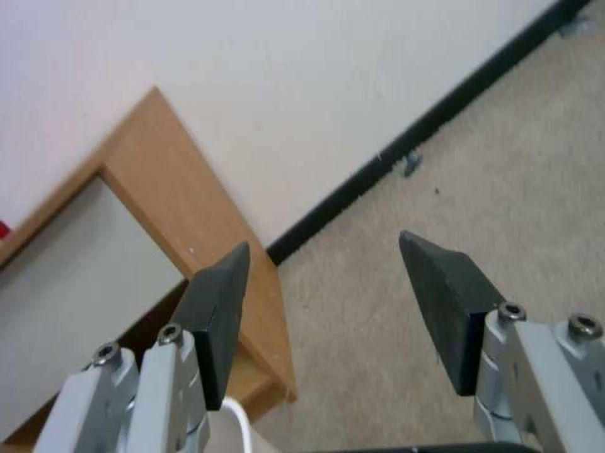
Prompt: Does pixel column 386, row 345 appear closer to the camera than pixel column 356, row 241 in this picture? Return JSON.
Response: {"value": true}

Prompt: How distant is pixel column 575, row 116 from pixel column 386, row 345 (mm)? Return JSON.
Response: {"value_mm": 521}

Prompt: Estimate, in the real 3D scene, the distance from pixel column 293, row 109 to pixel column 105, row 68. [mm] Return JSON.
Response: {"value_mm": 402}

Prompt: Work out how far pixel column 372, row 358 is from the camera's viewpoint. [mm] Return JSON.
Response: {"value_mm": 558}

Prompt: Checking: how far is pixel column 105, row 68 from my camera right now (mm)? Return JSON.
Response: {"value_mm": 625}

